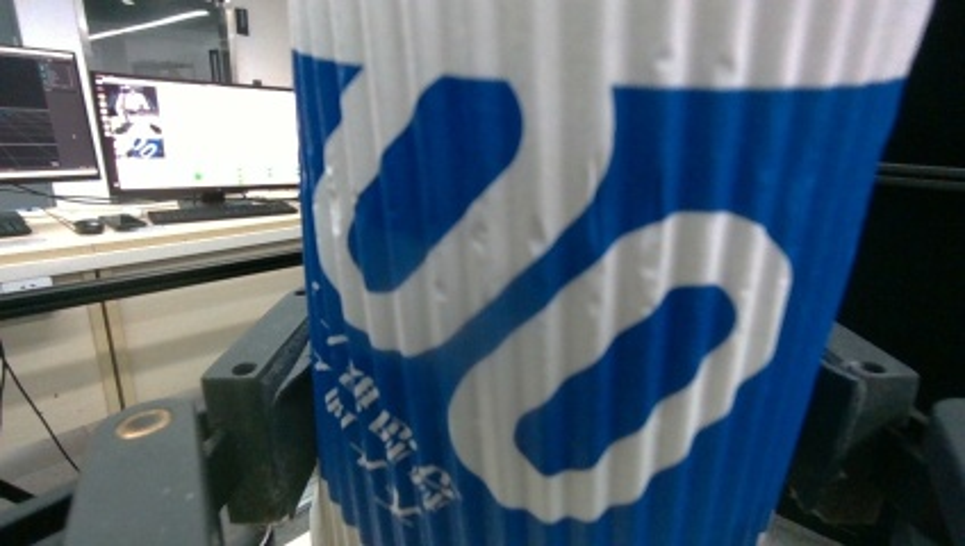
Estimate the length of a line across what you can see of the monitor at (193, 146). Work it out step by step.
Real size ≈ 38.0 cm
Endpoints: (189, 201), (199, 84)
Size in pixels = √((199 - 189)² + (201 - 84)²) = 117 px
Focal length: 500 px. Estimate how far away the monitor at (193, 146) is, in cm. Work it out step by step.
Depth = focal length × real size / size in pixels = 500 × 38.0 / 117 = 162.4 cm
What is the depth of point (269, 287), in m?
1.649
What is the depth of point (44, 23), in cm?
270.0
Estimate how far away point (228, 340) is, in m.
1.578
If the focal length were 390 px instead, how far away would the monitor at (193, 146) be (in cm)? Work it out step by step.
Depth = focal length × real size / size in pixels = 390 × 38.0 / 117 = 126.7 cm
